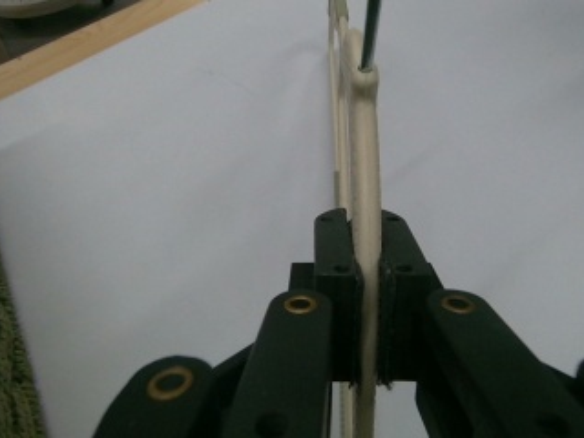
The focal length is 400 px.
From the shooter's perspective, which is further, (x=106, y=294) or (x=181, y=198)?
(x=181, y=198)

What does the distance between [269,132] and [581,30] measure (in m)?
0.242

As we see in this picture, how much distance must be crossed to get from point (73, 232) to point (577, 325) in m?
0.278

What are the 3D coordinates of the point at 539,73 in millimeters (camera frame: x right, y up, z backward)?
(170, 100, -260)

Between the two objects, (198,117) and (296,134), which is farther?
(198,117)

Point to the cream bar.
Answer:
[367, 137]

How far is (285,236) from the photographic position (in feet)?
0.733

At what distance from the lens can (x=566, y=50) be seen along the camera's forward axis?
268 millimetres

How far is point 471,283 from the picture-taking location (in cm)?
19.2

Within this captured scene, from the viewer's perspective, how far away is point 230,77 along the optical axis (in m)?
0.307

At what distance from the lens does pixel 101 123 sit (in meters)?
0.301

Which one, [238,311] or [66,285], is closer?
[238,311]

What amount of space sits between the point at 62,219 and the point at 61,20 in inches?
67.43

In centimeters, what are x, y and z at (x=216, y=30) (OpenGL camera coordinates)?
(-6.5, 16.2, -34.3)

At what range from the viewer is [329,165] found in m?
0.246

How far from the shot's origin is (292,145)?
0.259m

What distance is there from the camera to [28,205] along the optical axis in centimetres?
26.8

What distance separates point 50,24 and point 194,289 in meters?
1.809
